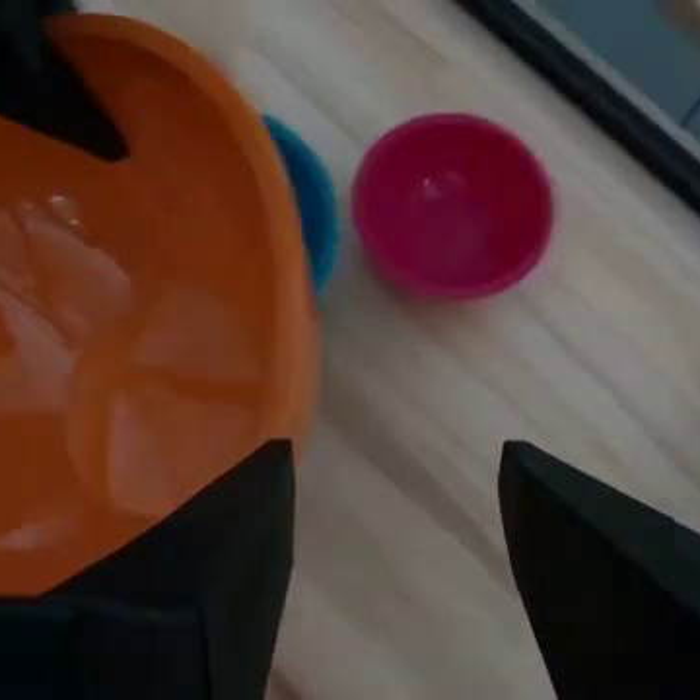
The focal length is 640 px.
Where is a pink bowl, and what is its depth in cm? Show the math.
Position in the image: (452, 181)
Edge pixels: (352, 207), (551, 207)
Apparent span = 551 - 352 = 199 px
True span ~ 11.4 cm
Distance = focal length * true span / apparent span = 640 * 11.4 / 199 = 36.7 cm
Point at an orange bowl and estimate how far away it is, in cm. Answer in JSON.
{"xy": [35, 356], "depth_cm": 25.6}
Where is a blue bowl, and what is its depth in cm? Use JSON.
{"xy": [304, 166], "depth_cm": 35.5}
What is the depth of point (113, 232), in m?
0.250
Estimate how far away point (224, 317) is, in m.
0.224
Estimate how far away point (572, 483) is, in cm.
8.7
